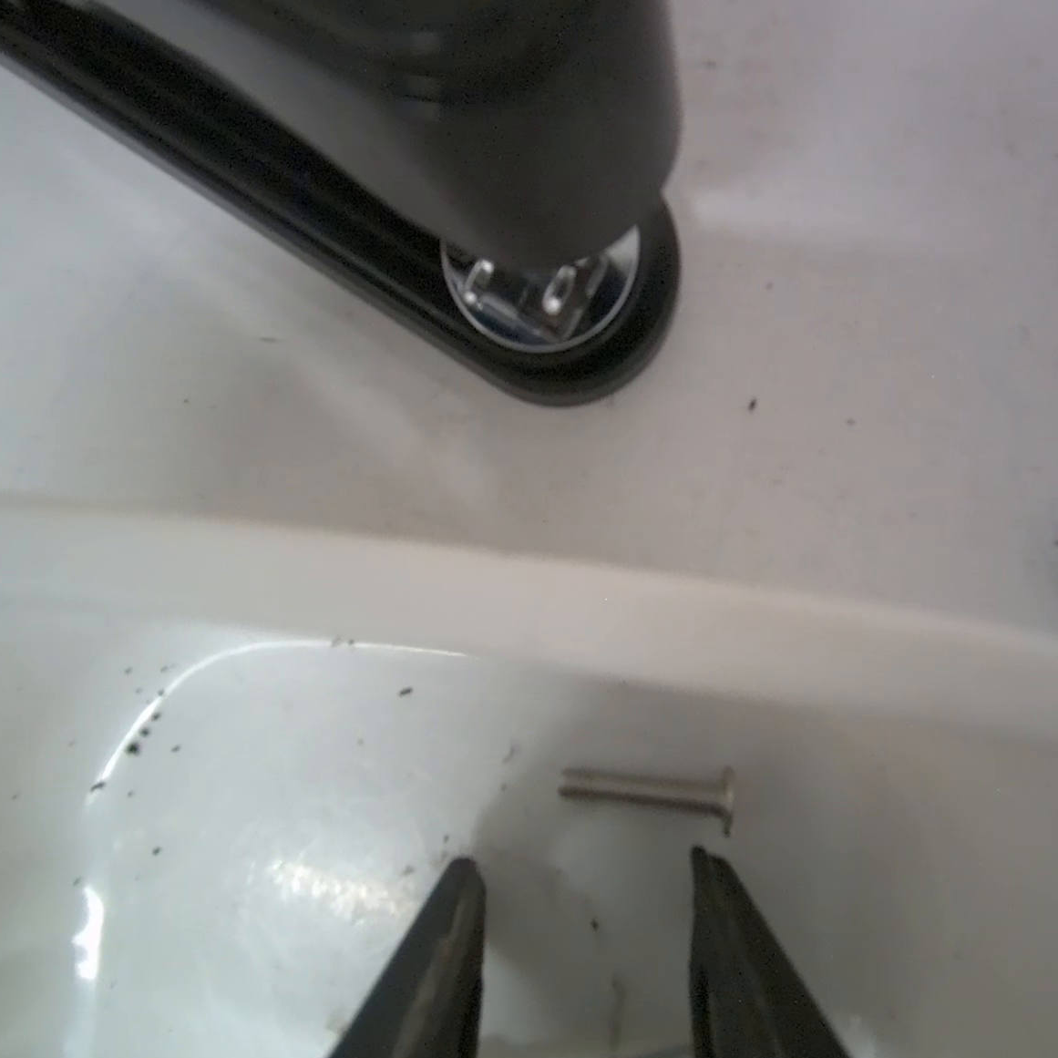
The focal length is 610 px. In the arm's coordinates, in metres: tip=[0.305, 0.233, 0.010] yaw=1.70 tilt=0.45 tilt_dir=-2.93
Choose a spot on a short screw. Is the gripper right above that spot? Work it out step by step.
Short screw: at (648, 785)
Where the gripper would land: (574, 885)
Gap right in the picture ≈ 0.012 m
Gap up in the picture ≈ 0.016 m
Picture right, in the arm's axes = (cos(yaw), sin(yaw)) = (cos(1.70), sin(1.70)) = (-0.129, 0.992)
Picture up, in the arm's axes = (-sin(yaw), cos(yaw)) = (-0.992, -0.129)
Move = gap right × picture right + gap up × picture up = 0.012 × (-0.129, 0.992) + 0.016 × (-0.992, -0.129) = (-0.017, 0.010) m
Goal = tip + move = (0.305, 0.233) + (-0.017, 0.010) = (0.288, 0.243) m
Length of the move = √((-0.017)² + 0.010²) = 0.01972 m
Lined up (within 0.02 m)? 0.01972 < 0.02, so yes
